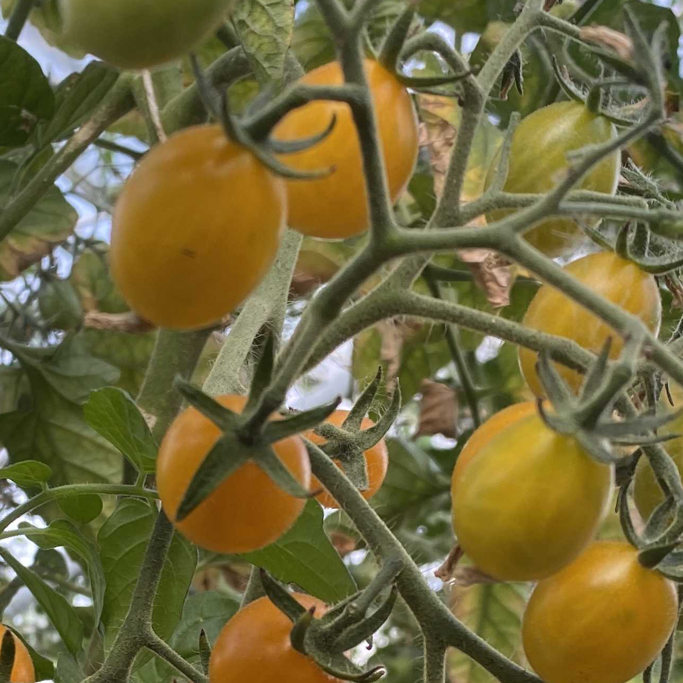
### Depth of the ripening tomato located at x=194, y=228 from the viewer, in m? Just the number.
0.281

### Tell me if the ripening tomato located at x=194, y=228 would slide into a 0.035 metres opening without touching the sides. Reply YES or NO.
YES

